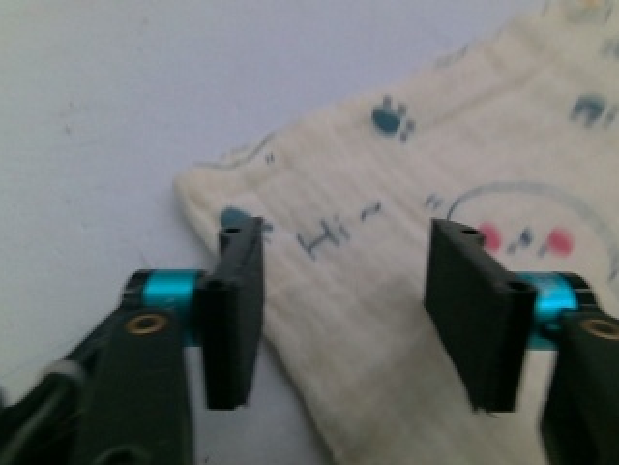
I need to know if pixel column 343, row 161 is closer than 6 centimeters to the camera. no
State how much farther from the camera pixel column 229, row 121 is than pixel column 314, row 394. 5.9 centimeters
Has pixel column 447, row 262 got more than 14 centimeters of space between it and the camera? no
